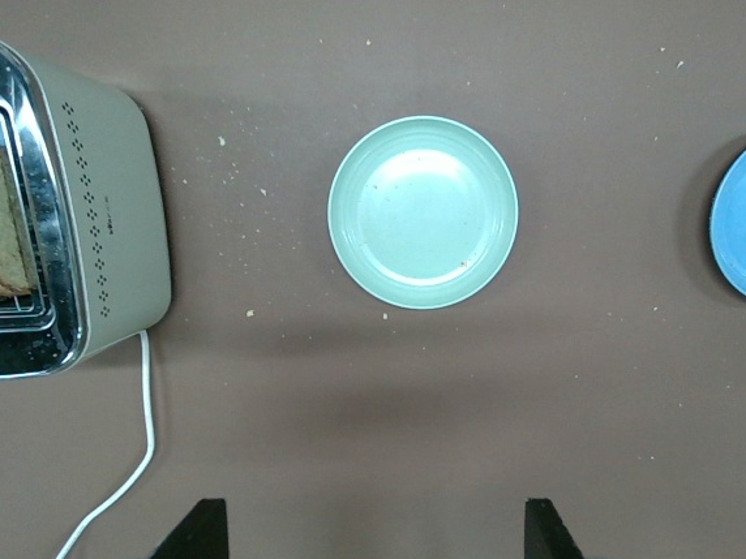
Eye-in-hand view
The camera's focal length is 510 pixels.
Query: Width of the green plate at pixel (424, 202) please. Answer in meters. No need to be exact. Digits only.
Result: 0.20
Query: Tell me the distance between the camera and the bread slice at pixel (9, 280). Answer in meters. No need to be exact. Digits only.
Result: 0.36
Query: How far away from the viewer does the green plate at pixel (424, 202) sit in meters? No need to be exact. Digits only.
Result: 0.54
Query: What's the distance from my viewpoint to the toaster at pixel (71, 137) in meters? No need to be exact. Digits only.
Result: 0.38
